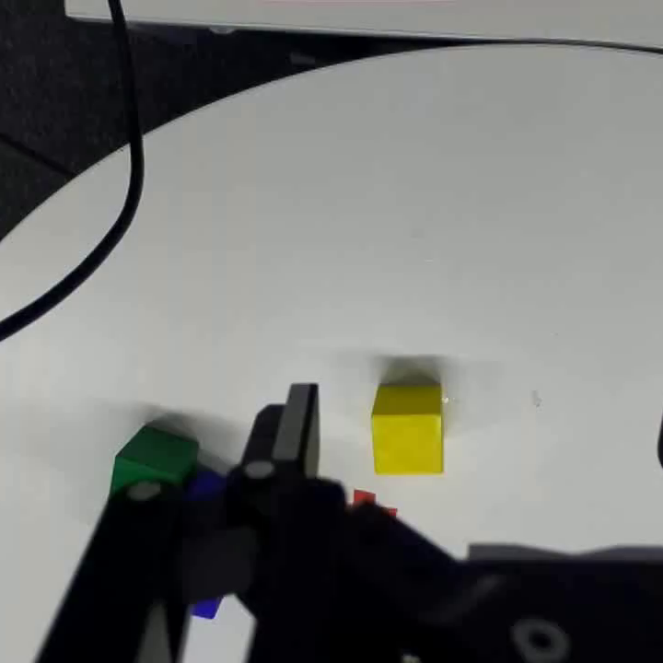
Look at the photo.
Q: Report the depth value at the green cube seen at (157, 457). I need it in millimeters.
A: approx. 494 mm
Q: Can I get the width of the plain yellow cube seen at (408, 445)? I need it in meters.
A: approx. 0.049 m
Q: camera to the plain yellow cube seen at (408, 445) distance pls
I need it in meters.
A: approx. 0.446 m
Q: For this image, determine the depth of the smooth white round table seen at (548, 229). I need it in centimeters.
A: approx. 43.6 cm
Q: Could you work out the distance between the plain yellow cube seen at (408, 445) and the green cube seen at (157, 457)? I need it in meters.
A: approx. 0.200 m
